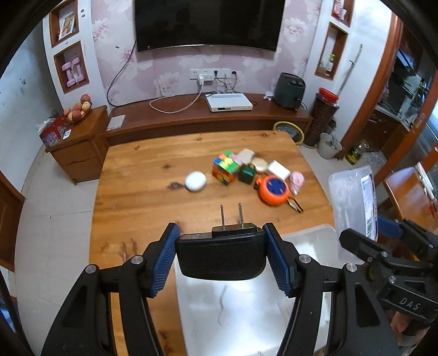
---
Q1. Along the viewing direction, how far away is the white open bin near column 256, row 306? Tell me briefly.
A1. Approximately 26.0 cm.

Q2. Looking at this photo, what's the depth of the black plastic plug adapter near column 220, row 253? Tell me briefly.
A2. Looks like 9.5 cm.

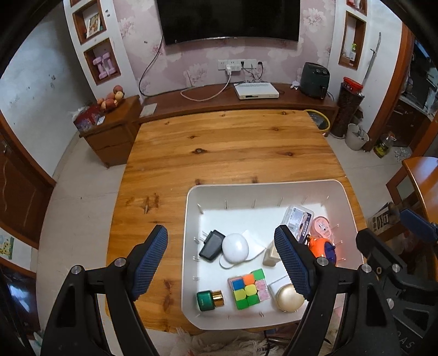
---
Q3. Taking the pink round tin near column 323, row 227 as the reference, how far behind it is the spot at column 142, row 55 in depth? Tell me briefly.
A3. Estimated 68.0 cm.

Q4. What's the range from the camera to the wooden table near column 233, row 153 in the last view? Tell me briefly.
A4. Its depth is about 45.1 cm.

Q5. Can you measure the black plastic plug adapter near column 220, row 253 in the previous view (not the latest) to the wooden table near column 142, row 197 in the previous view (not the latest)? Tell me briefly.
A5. Roughly 34.2 cm.

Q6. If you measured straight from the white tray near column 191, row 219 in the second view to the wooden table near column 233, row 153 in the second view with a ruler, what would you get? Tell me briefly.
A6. About 22.9 cm apart.

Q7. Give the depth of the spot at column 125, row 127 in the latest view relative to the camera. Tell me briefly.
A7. Depth: 102.9 cm.

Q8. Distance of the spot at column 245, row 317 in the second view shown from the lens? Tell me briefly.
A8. 22.6 cm or so.

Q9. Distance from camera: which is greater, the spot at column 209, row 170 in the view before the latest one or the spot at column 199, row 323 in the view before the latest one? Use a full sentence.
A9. The spot at column 209, row 170 in the view before the latest one lies farther out.

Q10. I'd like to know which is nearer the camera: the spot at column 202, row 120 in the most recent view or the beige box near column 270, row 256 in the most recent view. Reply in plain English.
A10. The beige box near column 270, row 256 in the most recent view, it seems.

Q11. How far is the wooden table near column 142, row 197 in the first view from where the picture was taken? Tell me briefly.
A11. Its depth is about 38.1 cm.

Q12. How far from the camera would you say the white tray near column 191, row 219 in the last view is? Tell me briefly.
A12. Looks like 29.5 cm.

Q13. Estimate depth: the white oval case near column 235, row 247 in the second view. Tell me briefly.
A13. Close to 27.7 cm.

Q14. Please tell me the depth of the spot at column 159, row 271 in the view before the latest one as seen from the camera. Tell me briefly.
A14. Roughly 7.3 cm from the viewpoint.

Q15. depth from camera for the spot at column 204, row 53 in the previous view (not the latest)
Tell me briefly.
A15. Maybe 99.8 cm.

